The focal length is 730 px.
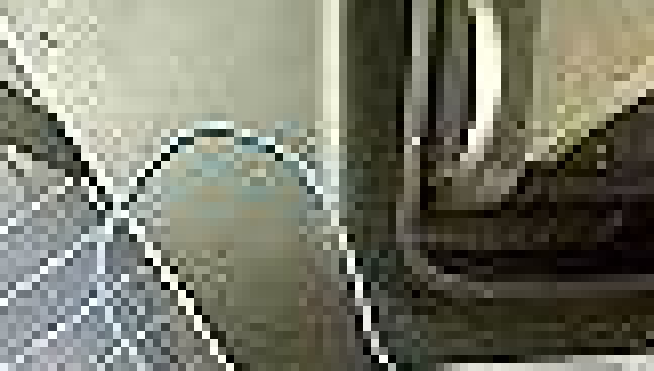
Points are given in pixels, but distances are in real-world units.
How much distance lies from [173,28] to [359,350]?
0.665 feet

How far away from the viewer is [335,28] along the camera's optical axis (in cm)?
40.4

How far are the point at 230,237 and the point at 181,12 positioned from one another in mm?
119

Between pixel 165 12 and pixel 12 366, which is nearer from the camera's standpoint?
pixel 165 12

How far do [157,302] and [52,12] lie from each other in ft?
1.27

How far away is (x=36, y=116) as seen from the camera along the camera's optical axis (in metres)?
0.41

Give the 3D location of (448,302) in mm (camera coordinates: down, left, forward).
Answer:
(69, -71, 422)

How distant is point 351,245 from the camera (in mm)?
403

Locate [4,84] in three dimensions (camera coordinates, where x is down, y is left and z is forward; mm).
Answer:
(-53, 170, 387)

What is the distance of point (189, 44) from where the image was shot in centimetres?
38.4

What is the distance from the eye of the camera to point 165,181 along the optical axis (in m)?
0.38

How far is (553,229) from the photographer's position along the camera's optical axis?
47.8 cm

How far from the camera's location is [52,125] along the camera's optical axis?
409mm

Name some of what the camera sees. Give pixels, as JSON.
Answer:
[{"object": "thin blue cable", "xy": [141, 205]}]

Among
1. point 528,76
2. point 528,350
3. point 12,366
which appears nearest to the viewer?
point 528,76

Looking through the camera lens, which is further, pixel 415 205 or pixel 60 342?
pixel 60 342

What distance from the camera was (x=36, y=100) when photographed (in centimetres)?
39.0

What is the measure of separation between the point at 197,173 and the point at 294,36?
0.09 meters
